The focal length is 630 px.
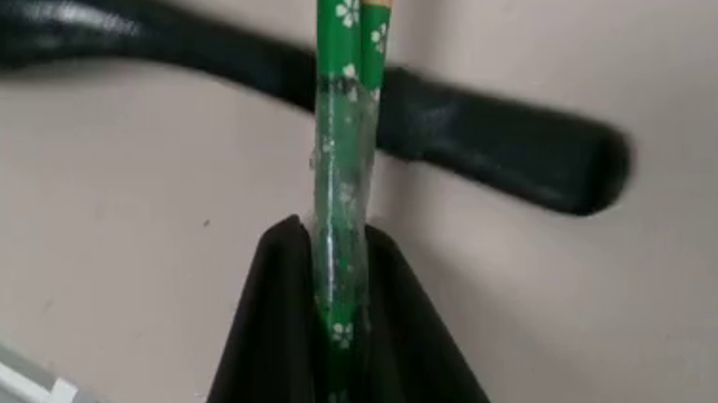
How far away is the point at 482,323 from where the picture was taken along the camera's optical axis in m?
0.138

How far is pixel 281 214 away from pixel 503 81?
0.182 feet

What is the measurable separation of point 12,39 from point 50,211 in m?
0.041

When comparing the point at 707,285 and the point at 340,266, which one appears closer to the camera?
the point at 340,266

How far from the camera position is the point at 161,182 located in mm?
141

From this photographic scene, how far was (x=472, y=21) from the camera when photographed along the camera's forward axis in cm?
14.1

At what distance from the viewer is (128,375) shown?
0.455 ft

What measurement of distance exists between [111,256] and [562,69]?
10.8 centimetres

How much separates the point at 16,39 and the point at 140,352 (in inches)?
2.87

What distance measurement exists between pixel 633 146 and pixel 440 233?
4.3 cm

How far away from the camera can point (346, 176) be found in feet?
0.346

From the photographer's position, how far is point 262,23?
0.140m

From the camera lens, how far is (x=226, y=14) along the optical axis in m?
0.141

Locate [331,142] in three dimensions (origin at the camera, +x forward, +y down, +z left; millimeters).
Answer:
(105, -9, 5)

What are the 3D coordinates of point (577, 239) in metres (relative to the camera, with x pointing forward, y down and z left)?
(0.138, 0.009, -0.046)

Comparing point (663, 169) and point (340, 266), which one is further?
point (663, 169)

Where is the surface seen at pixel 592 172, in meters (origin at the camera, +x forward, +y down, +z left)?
(0.128, -0.005, -0.045)

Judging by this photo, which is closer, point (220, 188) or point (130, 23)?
point (130, 23)

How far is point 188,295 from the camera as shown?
139 mm

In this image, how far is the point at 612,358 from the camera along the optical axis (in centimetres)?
13.7

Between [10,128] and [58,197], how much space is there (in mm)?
20
